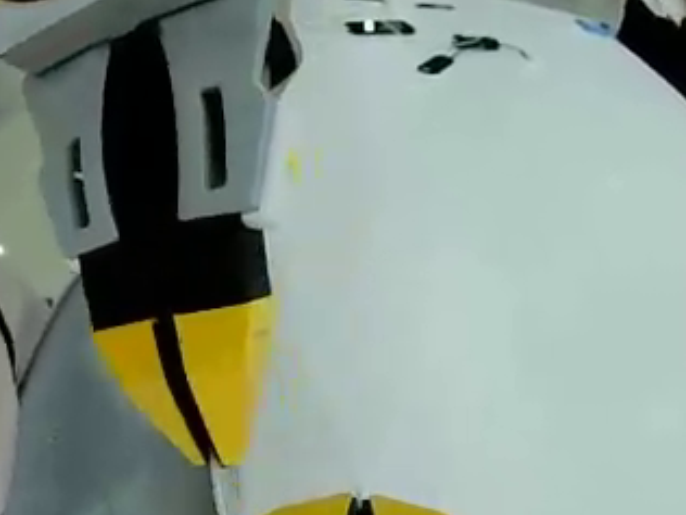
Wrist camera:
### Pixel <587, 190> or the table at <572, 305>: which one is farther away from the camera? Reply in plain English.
Between pixel <587, 190> and the table at <572, 305>, the more distant from the lens is pixel <587, 190>.

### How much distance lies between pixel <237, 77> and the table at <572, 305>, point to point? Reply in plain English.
The vector from pixel <237, 77> to the table at <572, 305> has a length of 19.4 in.

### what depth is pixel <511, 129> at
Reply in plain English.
The estimated depth of pixel <511, 129> from the camera is 29.5 in.

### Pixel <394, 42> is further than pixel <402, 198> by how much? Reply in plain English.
The distance from the camera to pixel <394, 42> minus the distance to pixel <402, 198> comes out to 15.5 in.

